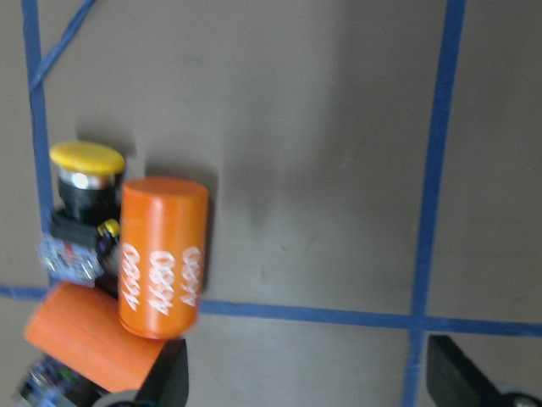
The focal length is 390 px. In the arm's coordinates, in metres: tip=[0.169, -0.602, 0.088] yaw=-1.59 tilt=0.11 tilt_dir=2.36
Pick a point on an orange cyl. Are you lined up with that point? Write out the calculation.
Orange cyl: at (164, 209)
Spot straight below the gripper: (304, 266)
Gap right in the picture: about -0.072 m
Gap up in the picture: about 0.047 m
Picture right, in the arm's axes = (cos(yaw), sin(yaw)) = (cos(-1.59), sin(-1.59)) = (-0.019, -1.000)
Picture up, in the arm's axes = (-sin(yaw), cos(yaw)) = (1.000, -0.019)
Move = gap right * picture right + gap up * picture up = -0.072 * (-0.019, -1.000) + 0.047 * (1.000, -0.019) = (0.048, 0.071) m
New position = tip + move = (0.169, -0.602) + (0.048, 0.071) = (0.217, -0.531) m
Length of the move = sqrt(0.048^2 + 0.071^2) = 0.086 m
Lined up (within 0.02 m)? 0.086 >= 0.02, so no
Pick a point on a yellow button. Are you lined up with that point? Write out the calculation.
Yellow button: at (91, 158)
Spot straight below the gripper: (304, 266)
Gap right in the picture: about -0.117 m
Gap up in the picture: about 0.074 m
Picture right, in the arm's axes = (cos(yaw), sin(yaw)) = (cos(-1.59), sin(-1.59)) = (-0.019, -1.000)
Picture up, in the arm's axes = (-sin(yaw), cos(yaw)) = (1.000, -0.019)
Move = gap right * picture right + gap up * picture up = -0.117 * (-0.019, -1.000) + 0.074 * (1.000, -0.019) = (0.076, 0.116) m
New position = tip + move = (0.169, -0.602) + (0.076, 0.116) = (0.245, -0.486) m
Length of the move = sqrt(0.076^2 + 0.116^2) = 0.139 m
Lined up (within 0.02 m)? 0.139 >= 0.02, so no
